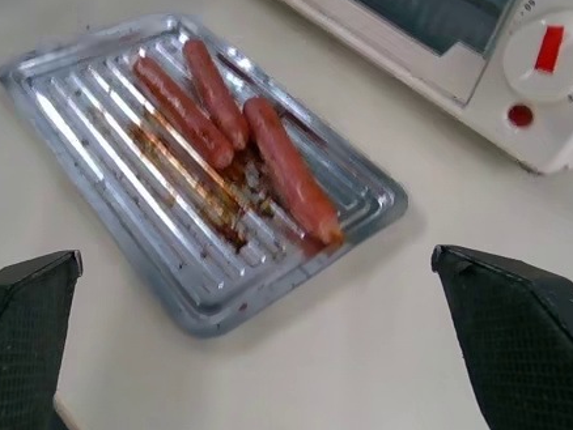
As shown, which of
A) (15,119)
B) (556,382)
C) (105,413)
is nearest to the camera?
(556,382)

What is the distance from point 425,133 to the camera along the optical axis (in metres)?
0.333

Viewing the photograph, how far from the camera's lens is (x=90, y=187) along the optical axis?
0.264 metres

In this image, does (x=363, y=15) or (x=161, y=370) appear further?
(x=363, y=15)

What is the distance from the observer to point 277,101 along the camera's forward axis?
0.329 metres

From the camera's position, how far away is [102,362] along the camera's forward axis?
21.4 centimetres

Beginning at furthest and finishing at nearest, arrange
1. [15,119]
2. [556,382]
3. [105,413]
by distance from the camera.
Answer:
[15,119], [105,413], [556,382]

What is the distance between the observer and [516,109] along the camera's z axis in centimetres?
29.9

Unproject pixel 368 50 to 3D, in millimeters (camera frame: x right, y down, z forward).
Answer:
(53, -108, 345)

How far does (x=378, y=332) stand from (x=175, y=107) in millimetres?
173

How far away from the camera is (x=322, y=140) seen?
31.4 centimetres

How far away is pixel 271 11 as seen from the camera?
0.411 meters

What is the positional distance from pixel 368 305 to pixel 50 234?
0.161 m

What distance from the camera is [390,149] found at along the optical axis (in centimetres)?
32.0

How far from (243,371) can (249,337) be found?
1.6cm

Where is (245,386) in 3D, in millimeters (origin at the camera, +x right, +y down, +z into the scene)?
(-17, 72, 214)

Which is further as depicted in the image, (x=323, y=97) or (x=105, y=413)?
(x=323, y=97)

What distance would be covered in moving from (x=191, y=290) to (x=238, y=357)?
0.038 meters

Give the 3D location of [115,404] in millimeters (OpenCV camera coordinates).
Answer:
(-70, 78, 204)

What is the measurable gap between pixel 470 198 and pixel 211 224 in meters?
0.147

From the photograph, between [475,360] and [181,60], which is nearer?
[475,360]

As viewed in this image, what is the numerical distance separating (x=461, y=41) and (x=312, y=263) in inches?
6.42

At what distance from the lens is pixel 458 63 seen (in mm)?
310
